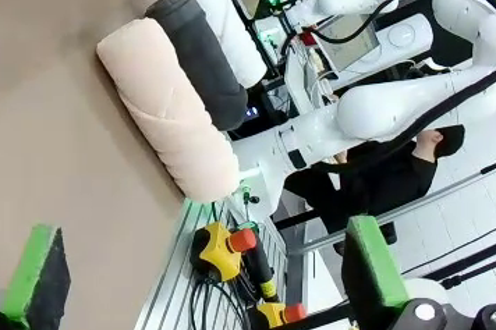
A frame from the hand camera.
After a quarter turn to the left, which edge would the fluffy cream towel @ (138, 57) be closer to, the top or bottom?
Bottom.
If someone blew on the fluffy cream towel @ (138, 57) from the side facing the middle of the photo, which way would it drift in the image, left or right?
Left.
